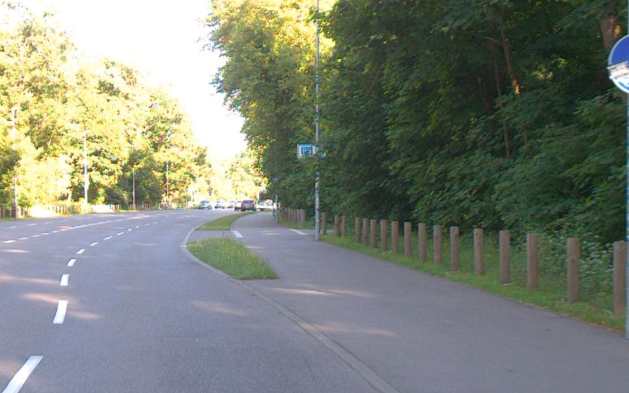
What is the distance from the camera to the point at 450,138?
1254 inches

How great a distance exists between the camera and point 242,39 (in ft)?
198

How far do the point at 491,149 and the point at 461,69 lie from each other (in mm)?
2454

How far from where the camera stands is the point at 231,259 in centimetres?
2541

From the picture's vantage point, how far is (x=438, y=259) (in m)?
23.8

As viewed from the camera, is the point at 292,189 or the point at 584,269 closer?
the point at 584,269

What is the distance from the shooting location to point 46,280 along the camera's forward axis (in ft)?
66.1

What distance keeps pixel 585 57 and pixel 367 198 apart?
10.6 m

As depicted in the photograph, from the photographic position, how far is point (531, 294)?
54.2 feet

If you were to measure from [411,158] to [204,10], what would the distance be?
134 feet

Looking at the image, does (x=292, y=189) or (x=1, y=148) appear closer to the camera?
(x=292, y=189)

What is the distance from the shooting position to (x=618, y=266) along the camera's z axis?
56.9ft

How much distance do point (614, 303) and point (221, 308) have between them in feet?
16.7

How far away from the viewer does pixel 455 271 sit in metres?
21.6

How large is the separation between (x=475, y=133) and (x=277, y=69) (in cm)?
3184

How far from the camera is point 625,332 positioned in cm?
1233

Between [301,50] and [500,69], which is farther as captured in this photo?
[301,50]

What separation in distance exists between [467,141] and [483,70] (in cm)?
180

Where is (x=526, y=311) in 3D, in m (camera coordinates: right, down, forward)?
(2.65, 1.37, 14.63)

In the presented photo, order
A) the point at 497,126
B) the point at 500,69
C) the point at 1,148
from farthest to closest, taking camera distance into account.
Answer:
the point at 1,148 > the point at 497,126 > the point at 500,69

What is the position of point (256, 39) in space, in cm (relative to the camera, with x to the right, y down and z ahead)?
(-318, -817, 6207)

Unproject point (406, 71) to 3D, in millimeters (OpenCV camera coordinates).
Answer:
(2334, -3039, 29338)

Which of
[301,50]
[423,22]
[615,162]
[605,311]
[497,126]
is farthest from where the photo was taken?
[301,50]
